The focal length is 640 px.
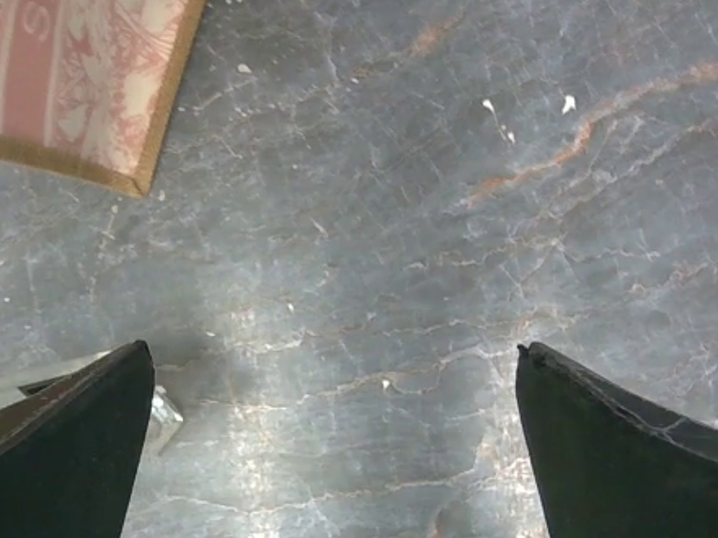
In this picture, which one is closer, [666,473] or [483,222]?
[666,473]

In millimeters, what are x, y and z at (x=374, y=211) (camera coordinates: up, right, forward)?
(37, 10, 411)

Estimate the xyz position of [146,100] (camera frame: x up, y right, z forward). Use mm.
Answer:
(112, -142, 424)

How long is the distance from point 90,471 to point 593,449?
0.285 feet

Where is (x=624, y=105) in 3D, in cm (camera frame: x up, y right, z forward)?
(9.7, 15.8, 38.6)

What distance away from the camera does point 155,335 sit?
0.44 meters

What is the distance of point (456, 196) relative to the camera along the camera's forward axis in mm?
403

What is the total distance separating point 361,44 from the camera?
412mm

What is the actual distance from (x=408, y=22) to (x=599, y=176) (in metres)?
0.15

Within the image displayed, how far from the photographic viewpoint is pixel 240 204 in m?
0.43

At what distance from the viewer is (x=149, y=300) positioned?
0.44m

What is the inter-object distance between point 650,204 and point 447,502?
0.22m

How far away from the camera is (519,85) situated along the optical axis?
39.6 centimetres

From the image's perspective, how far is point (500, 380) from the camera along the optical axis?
0.40 meters

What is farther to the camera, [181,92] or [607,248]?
[181,92]

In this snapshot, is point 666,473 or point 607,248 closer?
point 666,473

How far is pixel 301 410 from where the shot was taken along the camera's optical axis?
420 millimetres

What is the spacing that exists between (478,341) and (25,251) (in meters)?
0.33

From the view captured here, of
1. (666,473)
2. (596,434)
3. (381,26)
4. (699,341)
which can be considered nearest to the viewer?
(666,473)

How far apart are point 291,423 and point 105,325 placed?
150 millimetres

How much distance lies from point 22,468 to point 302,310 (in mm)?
333

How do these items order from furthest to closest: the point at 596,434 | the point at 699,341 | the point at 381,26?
the point at 381,26 → the point at 699,341 → the point at 596,434

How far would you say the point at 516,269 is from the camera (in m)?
0.40
